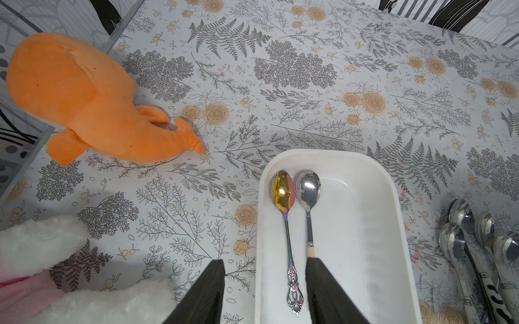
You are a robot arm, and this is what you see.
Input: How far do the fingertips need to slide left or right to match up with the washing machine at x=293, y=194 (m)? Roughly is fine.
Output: This photo doesn't show any washing machine.
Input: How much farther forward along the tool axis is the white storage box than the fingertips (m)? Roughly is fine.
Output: Still 0.12 m.
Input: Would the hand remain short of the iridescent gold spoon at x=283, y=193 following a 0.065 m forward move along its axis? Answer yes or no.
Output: Yes.
